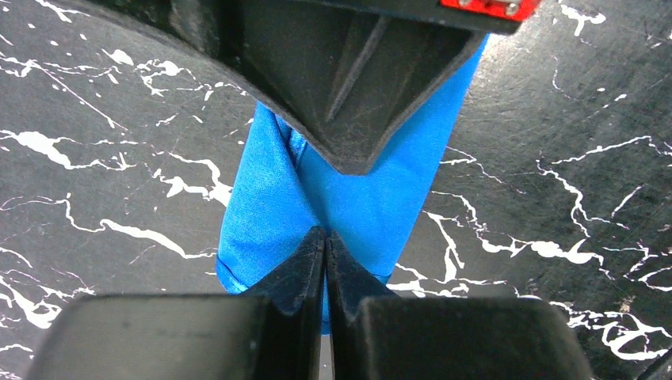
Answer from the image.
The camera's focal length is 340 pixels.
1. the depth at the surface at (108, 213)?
0.185 m
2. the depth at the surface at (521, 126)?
0.142 m
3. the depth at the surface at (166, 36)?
0.070 m
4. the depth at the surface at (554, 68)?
0.132 m
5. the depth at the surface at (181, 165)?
0.167 m
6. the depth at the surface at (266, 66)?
0.092 m
